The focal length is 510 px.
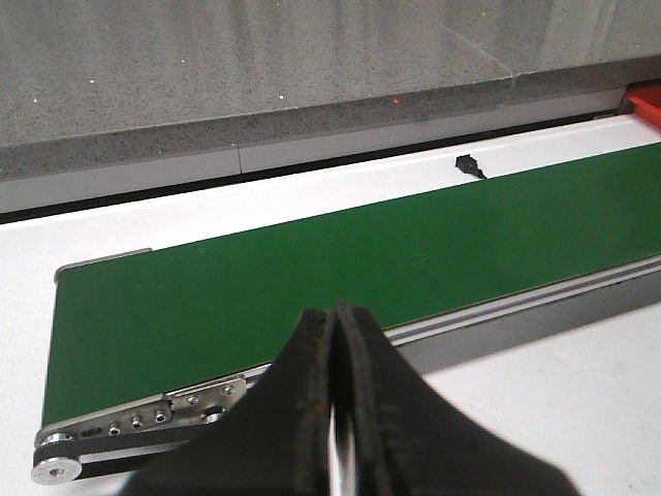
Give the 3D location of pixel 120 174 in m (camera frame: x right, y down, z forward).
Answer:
(-0.251, -0.061, 0.607)

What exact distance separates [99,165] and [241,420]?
58.6 cm

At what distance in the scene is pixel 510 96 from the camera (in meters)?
0.691

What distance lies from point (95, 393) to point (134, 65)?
517mm

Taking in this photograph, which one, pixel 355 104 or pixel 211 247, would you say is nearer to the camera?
pixel 211 247

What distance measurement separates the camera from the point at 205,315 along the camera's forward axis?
0.395 metres

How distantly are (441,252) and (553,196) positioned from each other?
0.147 metres

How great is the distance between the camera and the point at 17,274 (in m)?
0.530

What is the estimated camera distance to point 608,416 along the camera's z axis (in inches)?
15.65

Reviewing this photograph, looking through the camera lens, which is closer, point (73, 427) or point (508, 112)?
point (73, 427)

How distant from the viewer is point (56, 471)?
310 millimetres

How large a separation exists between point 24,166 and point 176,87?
0.202 metres

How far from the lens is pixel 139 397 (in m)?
0.339

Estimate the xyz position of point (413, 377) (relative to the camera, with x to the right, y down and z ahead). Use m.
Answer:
(0.014, 0.026, 0.086)

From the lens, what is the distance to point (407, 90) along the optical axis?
2.103 ft

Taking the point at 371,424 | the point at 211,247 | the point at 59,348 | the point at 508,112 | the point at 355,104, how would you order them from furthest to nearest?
the point at 508,112 → the point at 355,104 → the point at 211,247 → the point at 59,348 → the point at 371,424

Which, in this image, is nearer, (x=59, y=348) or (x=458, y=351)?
(x=59, y=348)

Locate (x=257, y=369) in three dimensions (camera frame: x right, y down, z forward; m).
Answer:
(-0.052, 0.101, 0.357)

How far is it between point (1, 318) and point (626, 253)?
1.876 feet

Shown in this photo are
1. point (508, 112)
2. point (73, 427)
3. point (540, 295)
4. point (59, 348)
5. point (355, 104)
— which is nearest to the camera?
point (73, 427)

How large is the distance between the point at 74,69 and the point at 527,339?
0.664 meters

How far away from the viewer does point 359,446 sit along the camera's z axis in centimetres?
7.0

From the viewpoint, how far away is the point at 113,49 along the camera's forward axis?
770mm
